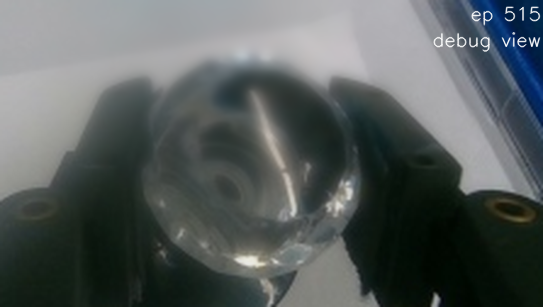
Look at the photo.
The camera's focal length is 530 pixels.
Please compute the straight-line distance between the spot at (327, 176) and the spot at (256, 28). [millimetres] 89 mm
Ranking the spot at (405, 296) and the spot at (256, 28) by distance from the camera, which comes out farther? the spot at (256, 28)
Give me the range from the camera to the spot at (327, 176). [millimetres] 89 mm
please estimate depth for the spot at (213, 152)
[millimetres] 89 mm
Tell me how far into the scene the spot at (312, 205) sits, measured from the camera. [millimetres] 87 mm
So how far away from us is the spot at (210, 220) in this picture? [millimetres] 85 mm
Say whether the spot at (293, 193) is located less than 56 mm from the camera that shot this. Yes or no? no
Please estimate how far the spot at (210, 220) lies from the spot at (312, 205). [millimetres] 16 mm
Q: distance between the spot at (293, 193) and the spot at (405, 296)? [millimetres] 23 mm
